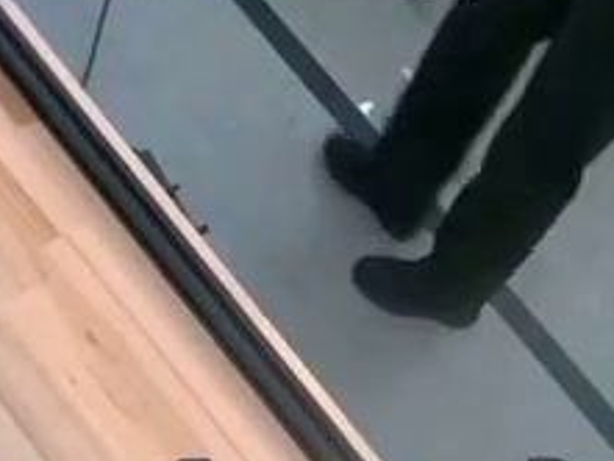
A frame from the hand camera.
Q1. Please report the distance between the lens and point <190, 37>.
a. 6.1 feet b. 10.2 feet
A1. a.

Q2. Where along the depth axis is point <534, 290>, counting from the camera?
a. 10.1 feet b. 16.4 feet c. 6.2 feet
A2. c.

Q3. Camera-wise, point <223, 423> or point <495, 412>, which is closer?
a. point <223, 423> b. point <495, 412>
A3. a.

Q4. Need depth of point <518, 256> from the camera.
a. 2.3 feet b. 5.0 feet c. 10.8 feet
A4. b.

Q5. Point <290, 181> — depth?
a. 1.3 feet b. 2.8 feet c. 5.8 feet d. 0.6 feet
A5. c.

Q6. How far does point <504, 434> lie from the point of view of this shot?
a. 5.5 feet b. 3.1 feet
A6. a.

